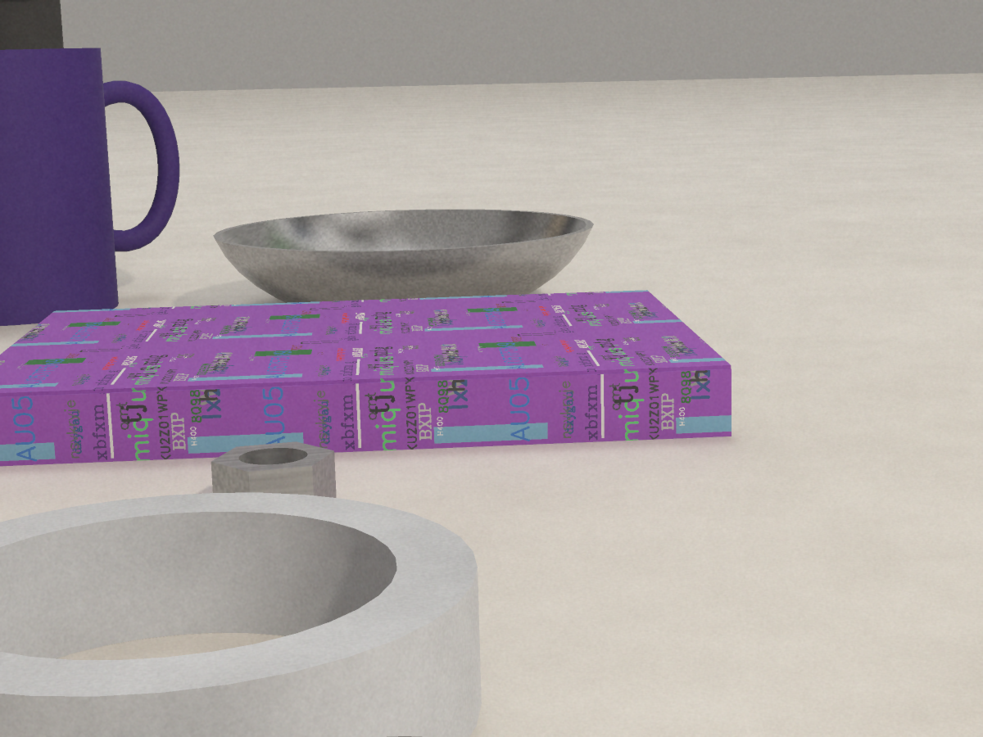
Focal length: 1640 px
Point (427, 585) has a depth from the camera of 10.3in.
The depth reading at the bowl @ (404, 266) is 24.2in.
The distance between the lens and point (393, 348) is 19.4in.
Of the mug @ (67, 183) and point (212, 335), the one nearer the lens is point (212, 335).
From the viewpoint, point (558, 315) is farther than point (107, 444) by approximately 3.9in.
